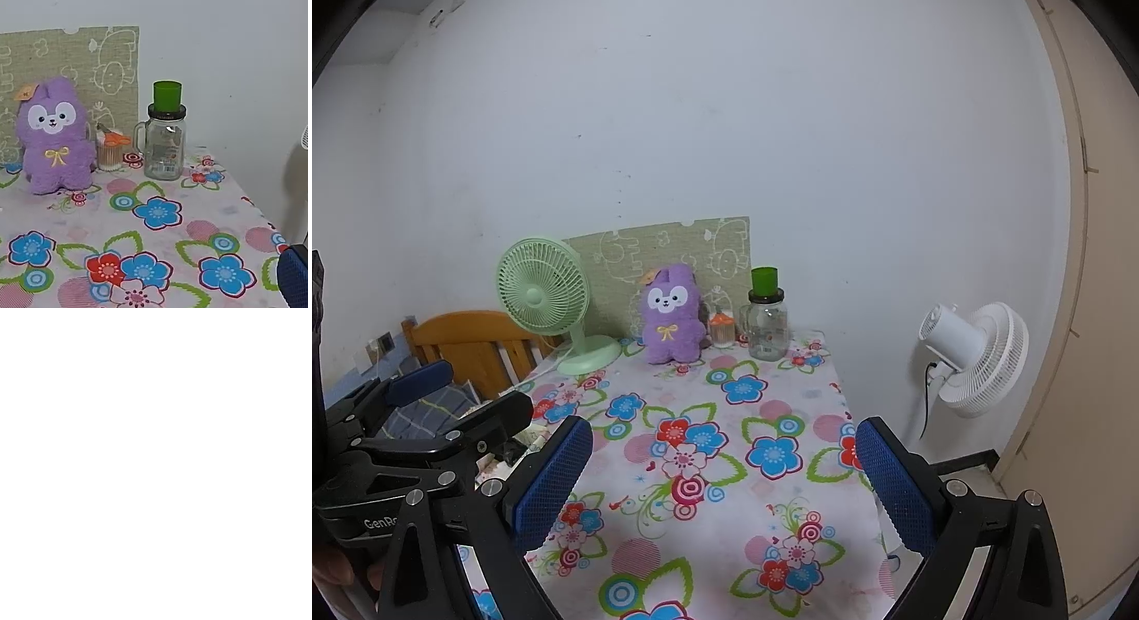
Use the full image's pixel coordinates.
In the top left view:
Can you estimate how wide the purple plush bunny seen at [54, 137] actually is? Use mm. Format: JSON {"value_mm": 128}
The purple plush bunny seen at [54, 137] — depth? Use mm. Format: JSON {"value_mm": 615}
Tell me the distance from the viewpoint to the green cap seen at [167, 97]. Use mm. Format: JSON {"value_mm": 613}
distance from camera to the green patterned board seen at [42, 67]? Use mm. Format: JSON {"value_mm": 673}
